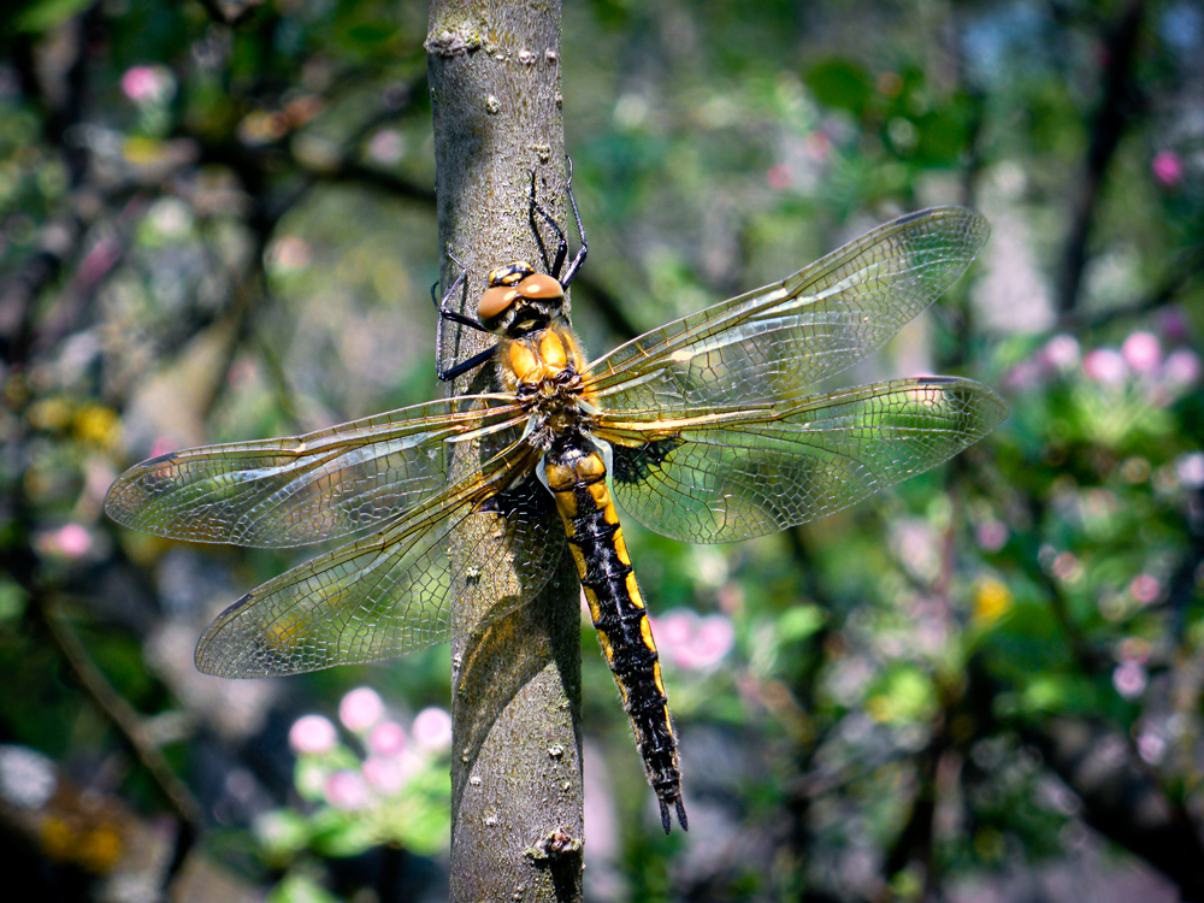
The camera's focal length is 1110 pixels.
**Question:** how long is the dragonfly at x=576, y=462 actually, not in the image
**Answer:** 85mm

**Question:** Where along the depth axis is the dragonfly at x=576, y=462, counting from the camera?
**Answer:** 100mm

